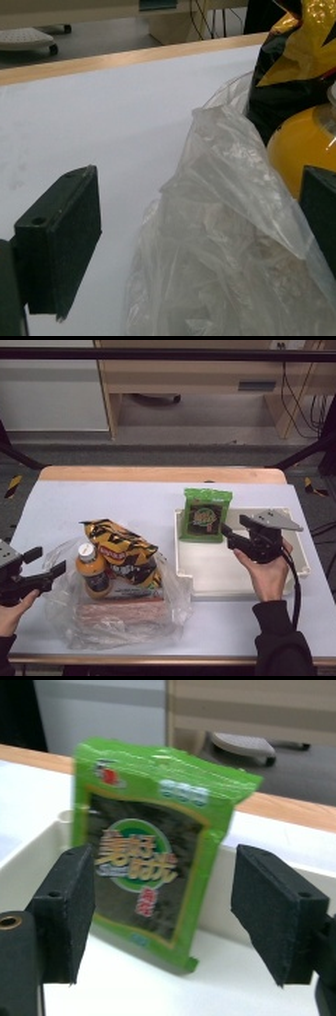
**Question:** Which is the more faraway one, the green snack packet at (160,848) or the surface at (211,719)? Use a full sentence.
**Answer:** For the green snack packet at (160,848) versus the surface at (211,719), the deeper object is the surface at (211,719).

**Question:** Quick one: the surface at (140,923) nearer the lens than the surface at (97,725)? Answer yes or no.
**Answer:** Yes

**Question:** What distance is the surface at (312,809) from the camera at? Use a full sentence.
**Answer:** Relative to the camera, the surface at (312,809) sits at a depth of 41.0 cm.

**Question:** What distance separates the surface at (219,854) from the camera? Use a full sentence.
**Answer:** The camera is separated from the surface at (219,854) by 20.6 cm.

**Question:** Estimate the distance from the camera to the surface at (131,998). Use a full sentence.
**Answer:** From where the picture was taken, the surface at (131,998) is about 20.1 cm away.

**Question:** I want to know how far the surface at (243,955) is from the camera. Use a full sentence.
**Answer:** Looking through the camera, the surface at (243,955) is about 22.9 cm away.

